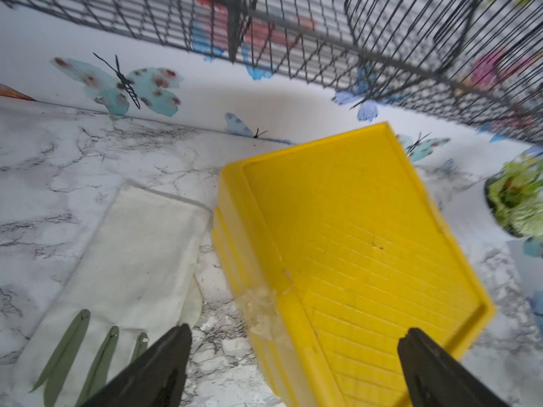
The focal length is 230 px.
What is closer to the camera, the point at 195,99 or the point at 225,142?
the point at 195,99

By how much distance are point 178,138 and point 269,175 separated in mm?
300

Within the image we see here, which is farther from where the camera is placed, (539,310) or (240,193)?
(539,310)

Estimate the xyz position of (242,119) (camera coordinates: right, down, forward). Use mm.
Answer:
(-50, -140, 417)

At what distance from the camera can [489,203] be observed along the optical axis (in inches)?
16.12

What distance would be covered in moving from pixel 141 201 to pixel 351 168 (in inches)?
12.21

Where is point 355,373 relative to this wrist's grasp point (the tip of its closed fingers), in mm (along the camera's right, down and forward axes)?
(46, 53, 51)

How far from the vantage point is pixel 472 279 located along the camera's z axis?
198 mm

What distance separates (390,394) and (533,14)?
422 mm

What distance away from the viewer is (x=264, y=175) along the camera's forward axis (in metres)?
0.178

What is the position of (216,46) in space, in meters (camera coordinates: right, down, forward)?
(-0.069, -0.188, 0.303)

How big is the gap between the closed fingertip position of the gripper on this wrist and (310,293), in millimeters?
64

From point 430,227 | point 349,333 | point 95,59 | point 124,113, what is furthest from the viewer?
point 124,113

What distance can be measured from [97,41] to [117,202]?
0.190 metres

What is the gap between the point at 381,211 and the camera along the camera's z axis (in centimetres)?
19.5

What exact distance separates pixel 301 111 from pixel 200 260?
0.934ft

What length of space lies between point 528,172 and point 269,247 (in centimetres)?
53.5

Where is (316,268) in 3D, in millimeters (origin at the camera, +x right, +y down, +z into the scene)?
(33, 44, 163)

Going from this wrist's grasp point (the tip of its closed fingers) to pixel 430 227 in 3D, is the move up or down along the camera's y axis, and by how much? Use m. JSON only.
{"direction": "up", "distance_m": 0.030}

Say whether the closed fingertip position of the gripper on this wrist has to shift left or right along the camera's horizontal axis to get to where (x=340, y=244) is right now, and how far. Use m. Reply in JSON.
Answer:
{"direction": "right", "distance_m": 0.045}

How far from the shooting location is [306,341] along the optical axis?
14.4 cm

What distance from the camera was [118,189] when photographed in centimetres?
36.3

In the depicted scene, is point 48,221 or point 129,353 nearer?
point 129,353

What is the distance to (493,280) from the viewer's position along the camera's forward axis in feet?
1.636

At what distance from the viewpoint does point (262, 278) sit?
0.159 meters

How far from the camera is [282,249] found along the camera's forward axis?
0.528ft

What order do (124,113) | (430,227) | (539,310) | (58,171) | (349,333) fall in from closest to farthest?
(349,333) < (430,227) < (58,171) < (124,113) < (539,310)
